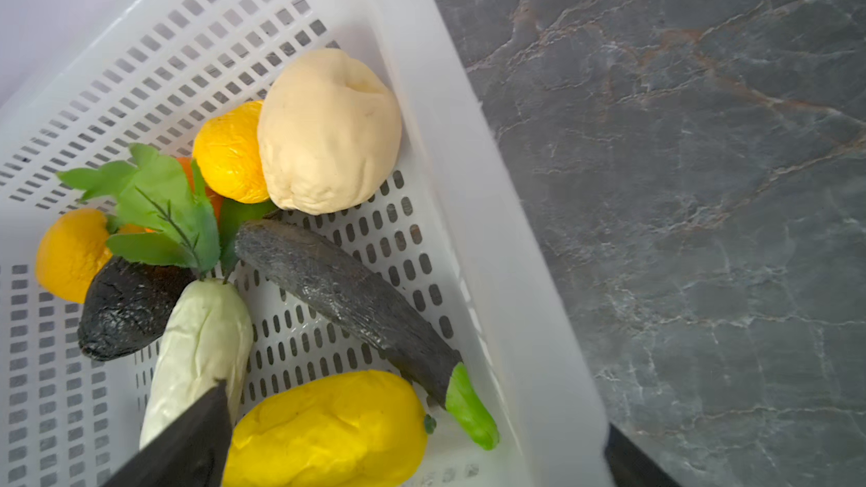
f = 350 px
the white perforated basket at pixel x=19, y=421 sideways distance from gripper (mm) ... 242 to the left
the food at pixel x=329, y=442 sideways distance from gripper (mm) ... 24 to the left
the white perforated basket at pixel x=19, y=421 forward separation from the jaw tips along the tool axis (mm) ... 87
forward gap from the fingertips along the tool axis to the food at pixel x=329, y=442 (mm) ... 28
Image up/down needed from the tool axis for the food at pixel x=329, y=442 ... down
